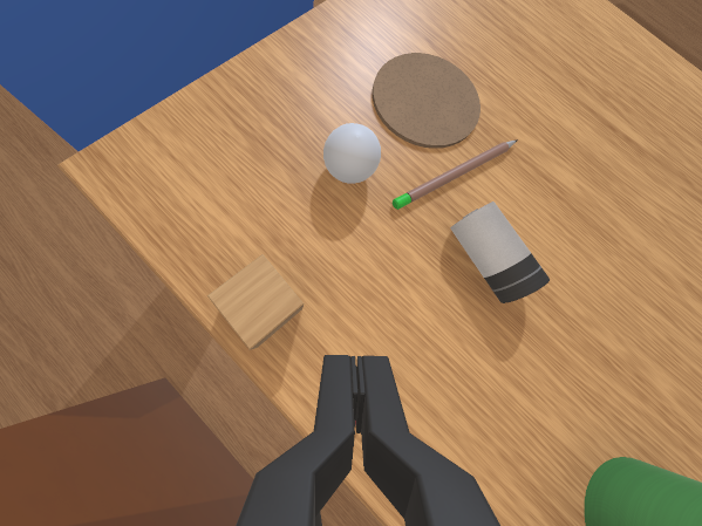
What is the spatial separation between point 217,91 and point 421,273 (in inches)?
8.08

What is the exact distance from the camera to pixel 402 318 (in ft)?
0.694

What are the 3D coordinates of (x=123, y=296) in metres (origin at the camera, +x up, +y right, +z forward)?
(-0.112, -0.775, 1.022)

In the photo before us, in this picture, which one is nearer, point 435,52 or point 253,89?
point 253,89

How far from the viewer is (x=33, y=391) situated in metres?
0.921

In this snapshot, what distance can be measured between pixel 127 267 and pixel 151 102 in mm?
759

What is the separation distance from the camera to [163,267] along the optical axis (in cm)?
19.1

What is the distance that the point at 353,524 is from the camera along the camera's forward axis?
39.58 inches

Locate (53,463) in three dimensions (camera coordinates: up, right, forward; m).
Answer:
(-0.298, -0.447, 0.459)

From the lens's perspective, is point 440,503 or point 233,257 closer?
point 440,503

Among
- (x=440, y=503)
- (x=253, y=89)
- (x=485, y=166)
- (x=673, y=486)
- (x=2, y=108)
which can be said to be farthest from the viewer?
(x=2, y=108)

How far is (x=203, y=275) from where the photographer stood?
7.65 inches

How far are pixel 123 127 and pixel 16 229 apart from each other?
1.276 m

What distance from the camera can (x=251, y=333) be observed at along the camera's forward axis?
0.158 meters

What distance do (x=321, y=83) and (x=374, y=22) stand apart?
87mm

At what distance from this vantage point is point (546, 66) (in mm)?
291

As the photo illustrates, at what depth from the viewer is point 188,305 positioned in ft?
0.620
